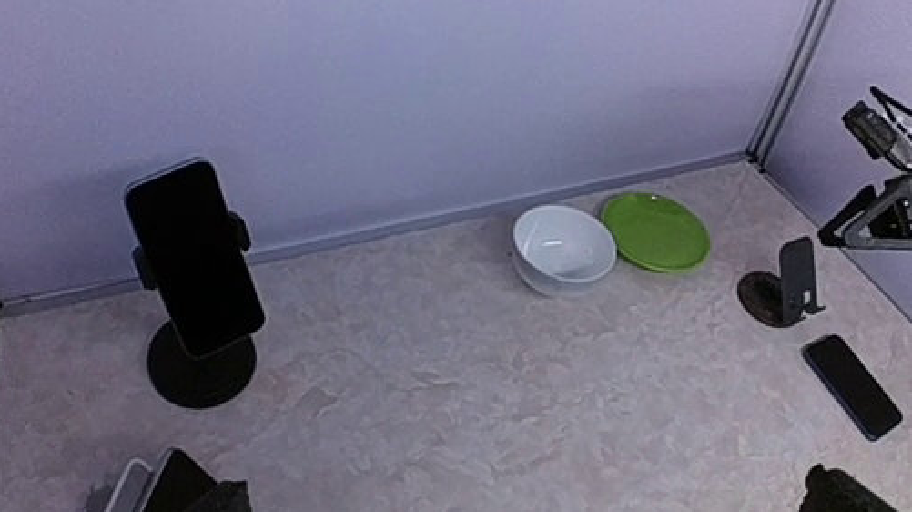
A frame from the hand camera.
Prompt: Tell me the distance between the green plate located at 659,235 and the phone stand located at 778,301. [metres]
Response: around 0.180 m

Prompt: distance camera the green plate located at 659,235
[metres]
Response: around 0.841 m

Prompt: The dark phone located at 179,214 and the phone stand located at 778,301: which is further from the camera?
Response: the phone stand

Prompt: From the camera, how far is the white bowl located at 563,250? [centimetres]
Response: around 75.5 cm

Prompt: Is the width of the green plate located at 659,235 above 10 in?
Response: no

